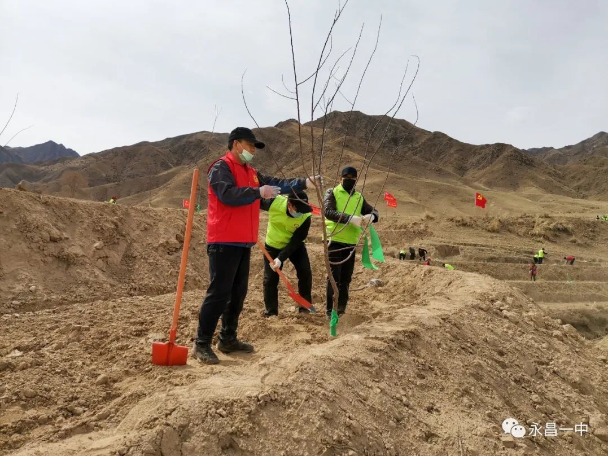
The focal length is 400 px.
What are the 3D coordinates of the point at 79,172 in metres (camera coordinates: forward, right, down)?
(48.30, -26.96, -6.69)

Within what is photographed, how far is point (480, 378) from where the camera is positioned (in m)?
3.19

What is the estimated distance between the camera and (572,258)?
55.8 ft

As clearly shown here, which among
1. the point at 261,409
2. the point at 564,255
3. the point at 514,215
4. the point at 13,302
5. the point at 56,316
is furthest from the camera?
the point at 514,215

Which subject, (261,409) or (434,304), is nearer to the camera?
(261,409)

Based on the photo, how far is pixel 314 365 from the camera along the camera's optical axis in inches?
99.2

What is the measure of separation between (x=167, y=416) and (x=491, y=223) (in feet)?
69.6

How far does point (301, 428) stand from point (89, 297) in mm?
5019

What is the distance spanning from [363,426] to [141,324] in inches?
99.6

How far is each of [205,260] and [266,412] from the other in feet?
20.9

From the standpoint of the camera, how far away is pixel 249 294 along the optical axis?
18.4 ft

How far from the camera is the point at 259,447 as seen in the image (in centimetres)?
199

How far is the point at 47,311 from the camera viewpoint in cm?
449

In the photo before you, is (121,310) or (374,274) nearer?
(121,310)

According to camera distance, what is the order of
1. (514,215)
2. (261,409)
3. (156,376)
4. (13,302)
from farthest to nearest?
(514,215) → (13,302) → (156,376) → (261,409)

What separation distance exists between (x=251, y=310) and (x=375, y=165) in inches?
1608

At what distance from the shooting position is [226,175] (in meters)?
3.03

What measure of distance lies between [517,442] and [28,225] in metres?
6.86

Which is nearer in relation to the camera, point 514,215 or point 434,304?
point 434,304

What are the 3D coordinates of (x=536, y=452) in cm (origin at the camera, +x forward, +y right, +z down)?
(259, 150, 145)

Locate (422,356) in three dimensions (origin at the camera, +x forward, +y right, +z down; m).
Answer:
(3.17, 0.94, 1.02)

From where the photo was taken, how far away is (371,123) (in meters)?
65.9

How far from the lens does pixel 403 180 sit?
35243mm
